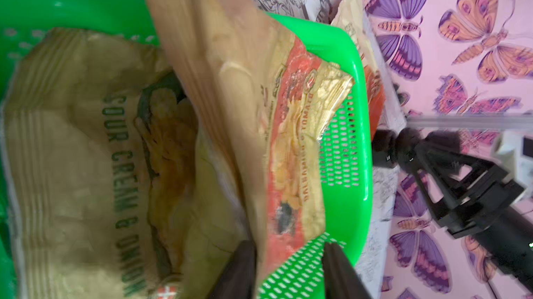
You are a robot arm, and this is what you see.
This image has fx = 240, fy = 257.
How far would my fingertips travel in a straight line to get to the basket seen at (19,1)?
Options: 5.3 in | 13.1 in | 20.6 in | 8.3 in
5.3 in
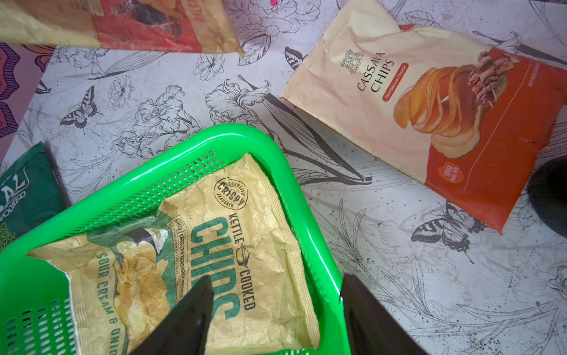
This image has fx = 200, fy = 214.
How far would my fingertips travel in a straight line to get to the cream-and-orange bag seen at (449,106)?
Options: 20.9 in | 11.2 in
11.2 in
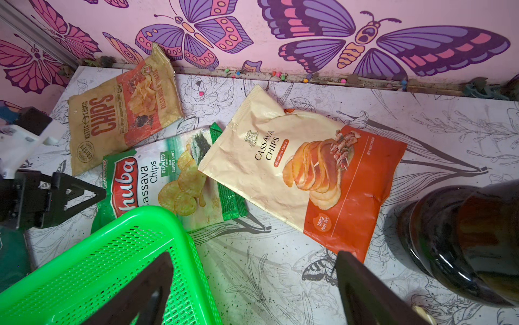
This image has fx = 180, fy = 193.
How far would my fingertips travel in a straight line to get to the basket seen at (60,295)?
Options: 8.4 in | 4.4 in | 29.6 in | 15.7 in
15.7 in
